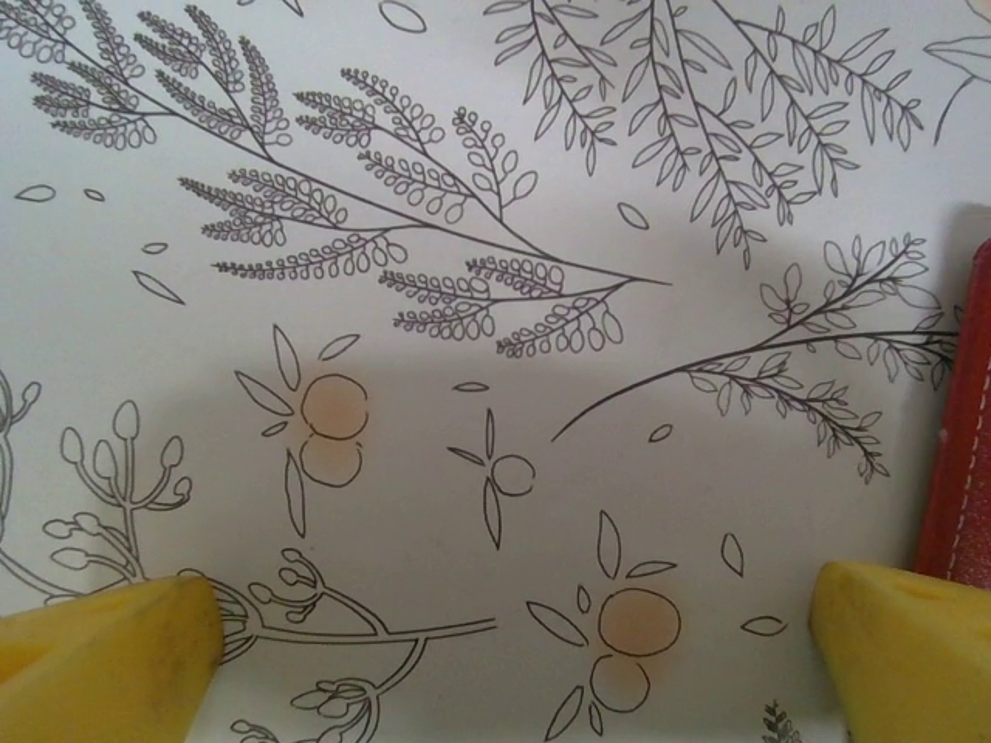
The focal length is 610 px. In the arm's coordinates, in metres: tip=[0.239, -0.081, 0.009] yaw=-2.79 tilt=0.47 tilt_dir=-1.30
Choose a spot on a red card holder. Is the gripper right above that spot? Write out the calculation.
Red card holder: at (954, 542)
Spot straight below the gripper: (512, 592)
Gap right in the image ≈ 0.067 m
Gap up in the image ≈ 0.008 m
Image right, in the arm's axes = (cos(yaw), sin(yaw)) = (cos(-2.79), sin(-2.79)) = (-0.939, -0.344)
Image up, in the arm's axes = (-sin(yaw), cos(yaw)) = (0.344, -0.939)
Move = gap right × image right + gap up × image up = 0.067 × (-0.939, -0.344) + 0.008 × (0.344, -0.939) = (-0.060, -0.031) m
Goal = tip + move = (0.239, -0.081) + (-0.060, -0.031) = (0.179, -0.112) m
Length of the move = √((-0.060)² + (-0.031)²) = 0.068 m
Lined up (within 0.02 m)? 0.068 ≥ 0.02, so no
